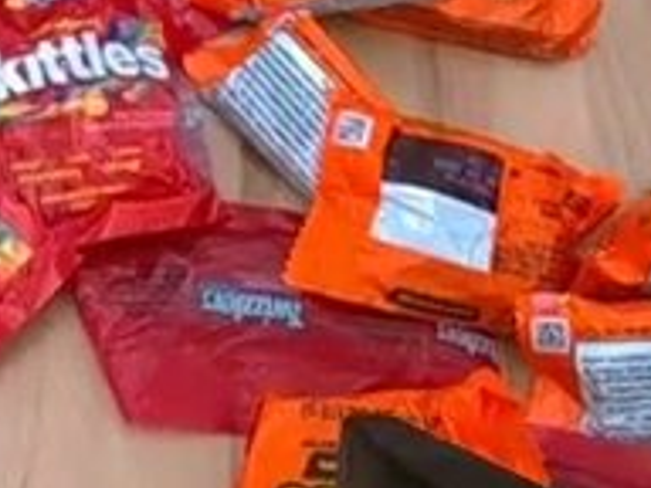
- Which object has the greater depth, the spot at pixel column 445, row 86 or the spot at pixel column 110, row 194?
= spot at pixel column 445, row 86
- Tell me the distance between the camera and the spot at pixel column 225, row 313. In inches, please.
= 10.6
- 30 in: is the spot at pixel column 374, row 1 farther than that from the camera? Write 1 for yes and 0 for no.
= 0
- depth of the spot at pixel column 530, row 442
In inches, please.
= 9.5
- In this picture, how far from the camera is the spot at pixel column 347, row 76 (inches)?
= 11.6
- So how far away from us is the spot at pixel column 154, row 211 in this picture (inches)?
= 10.7
- Give me the direct distance from the spot at pixel column 347, row 76 to the spot at pixel column 530, row 442. In inches, please.
= 4.2
- What's the straight distance from the spot at pixel column 374, row 1 over to the spot at pixel column 154, row 211 (inches)?
= 3.5
